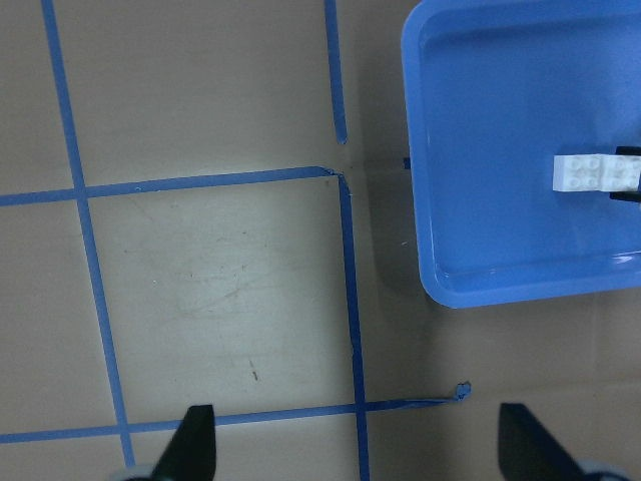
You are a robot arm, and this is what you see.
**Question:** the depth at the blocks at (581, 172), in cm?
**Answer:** The camera is 41 centimetres from the blocks at (581, 172).

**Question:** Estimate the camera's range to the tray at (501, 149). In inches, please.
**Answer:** The tray at (501, 149) sits about 17 inches away.

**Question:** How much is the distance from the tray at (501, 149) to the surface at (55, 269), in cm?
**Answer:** approx 43 centimetres

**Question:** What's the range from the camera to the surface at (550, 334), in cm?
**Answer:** It's about 46 centimetres away.

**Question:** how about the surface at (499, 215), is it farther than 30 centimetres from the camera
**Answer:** Yep.

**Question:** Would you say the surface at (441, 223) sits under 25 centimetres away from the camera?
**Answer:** Nope.

